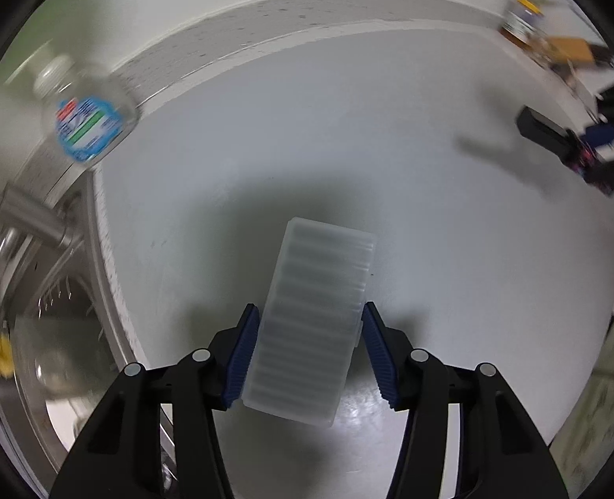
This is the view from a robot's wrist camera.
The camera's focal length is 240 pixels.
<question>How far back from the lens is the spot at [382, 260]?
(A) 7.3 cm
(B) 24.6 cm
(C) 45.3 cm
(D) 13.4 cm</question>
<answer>D</answer>
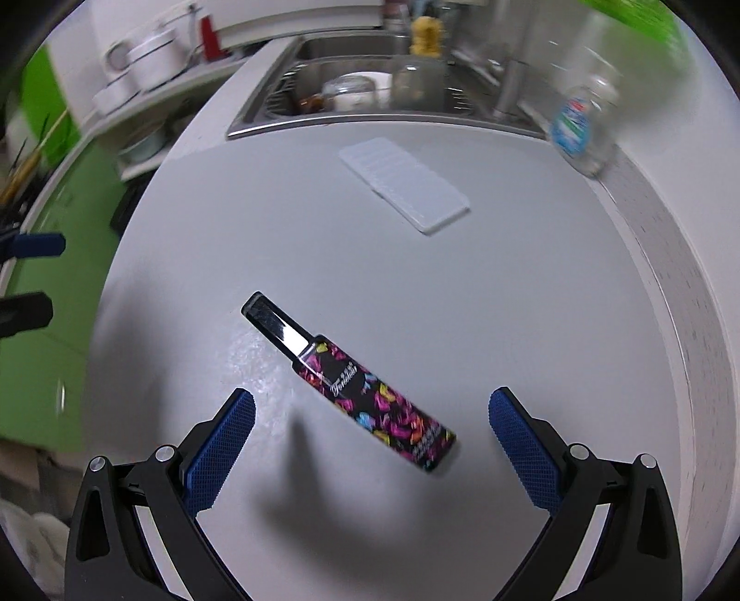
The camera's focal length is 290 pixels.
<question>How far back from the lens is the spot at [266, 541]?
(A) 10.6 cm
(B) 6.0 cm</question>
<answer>A</answer>
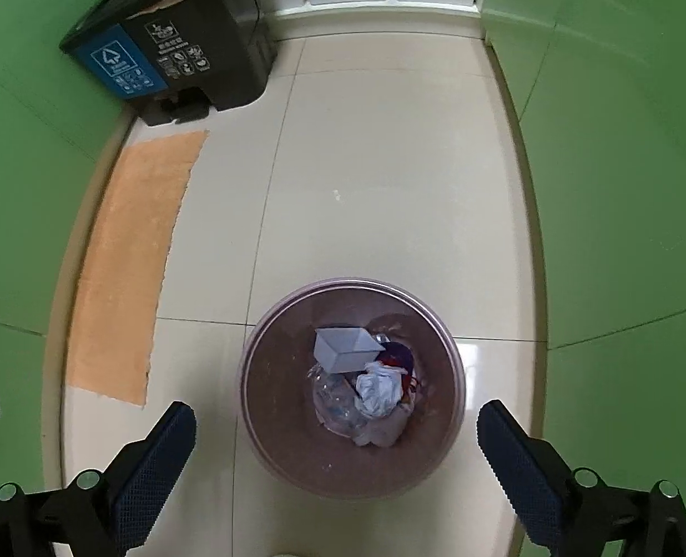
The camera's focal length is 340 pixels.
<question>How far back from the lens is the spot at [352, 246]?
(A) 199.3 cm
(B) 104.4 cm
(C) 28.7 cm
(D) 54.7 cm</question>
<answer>D</answer>
